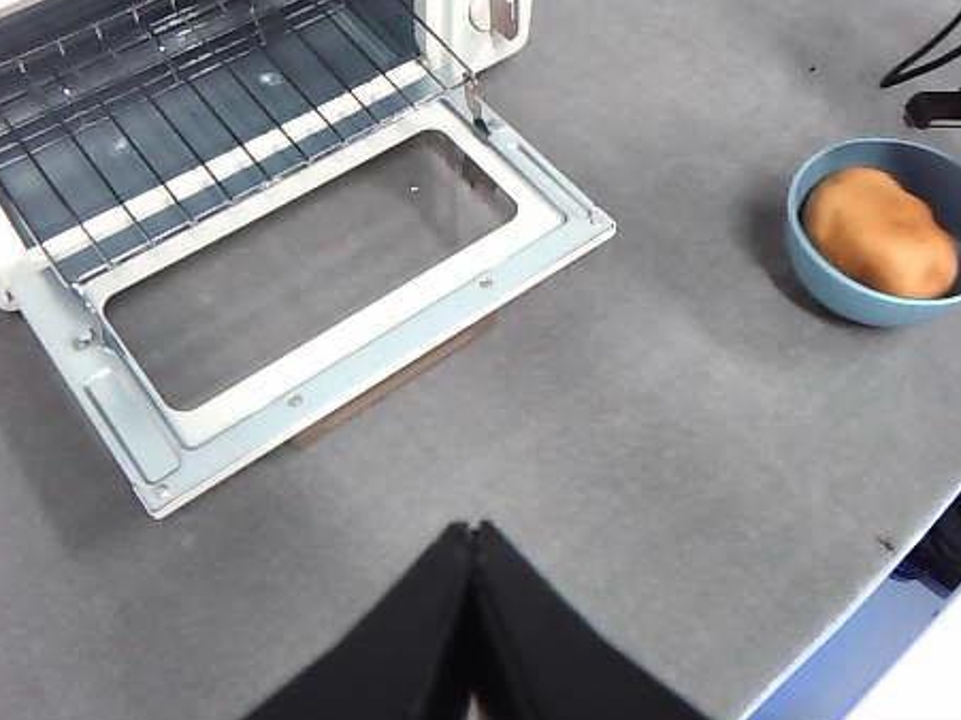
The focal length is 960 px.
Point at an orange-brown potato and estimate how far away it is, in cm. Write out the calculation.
Pixel: (872, 228)
Endpoints: (816, 185), (949, 288)
Apparent size = sqrt((949 - 816)**2 + (288 - 185)**2) = 168 px
Real size ~ 9.3 cm
Depth = focal length * real size / apparent size = 960 * 9.3 / 168 = 53.1 cm
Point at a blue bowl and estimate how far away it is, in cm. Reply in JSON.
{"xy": [919, 167], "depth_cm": 57.8}
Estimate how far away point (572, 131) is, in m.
0.641
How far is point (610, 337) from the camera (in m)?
0.561
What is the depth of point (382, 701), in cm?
8.4
